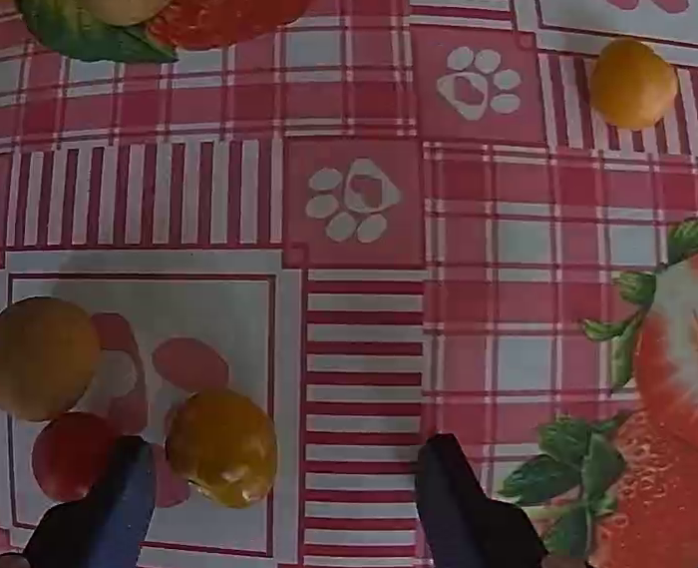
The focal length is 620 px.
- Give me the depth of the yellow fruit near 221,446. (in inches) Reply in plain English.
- In camera coordinates, the yellow fruit near 221,446 has a depth of 4.3 in.
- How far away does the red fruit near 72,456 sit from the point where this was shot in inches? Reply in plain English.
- From where the picture was taken, the red fruit near 72,456 is about 4.4 in away.
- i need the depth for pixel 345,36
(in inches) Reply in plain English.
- Along the camera's viewing axis, pixel 345,36 is 5.2 in out.
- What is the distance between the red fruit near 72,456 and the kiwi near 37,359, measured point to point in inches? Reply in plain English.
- The distance of the red fruit near 72,456 from the kiwi near 37,359 is about 0.8 in.
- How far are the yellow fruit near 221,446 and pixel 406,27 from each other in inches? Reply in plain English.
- The estimated distance from pixel 406,27 to the yellow fruit near 221,446 is 3.9 in.
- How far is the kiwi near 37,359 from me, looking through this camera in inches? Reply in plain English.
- The distance between the lens and the kiwi near 37,359 is 4.2 in.
